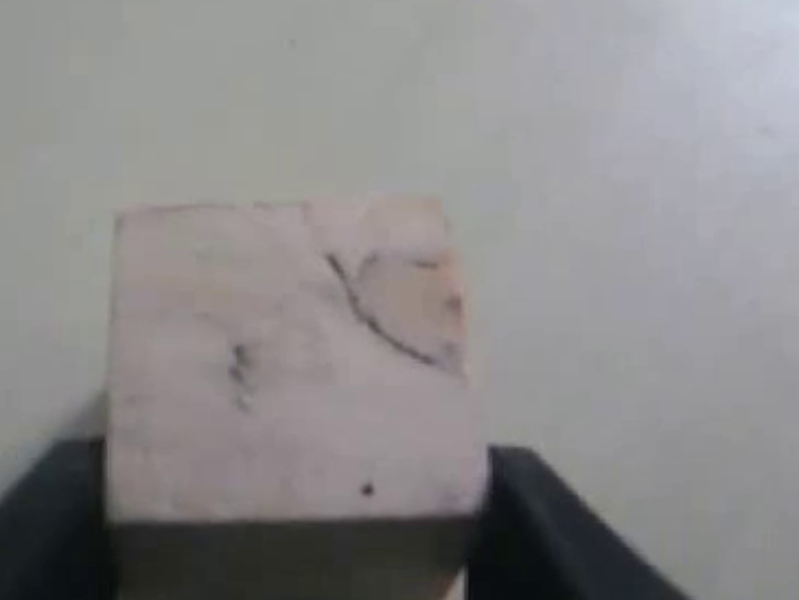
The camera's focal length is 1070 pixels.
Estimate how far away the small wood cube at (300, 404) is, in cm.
10.3
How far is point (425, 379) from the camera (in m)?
0.105
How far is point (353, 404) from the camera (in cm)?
10.4
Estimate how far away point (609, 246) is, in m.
0.173
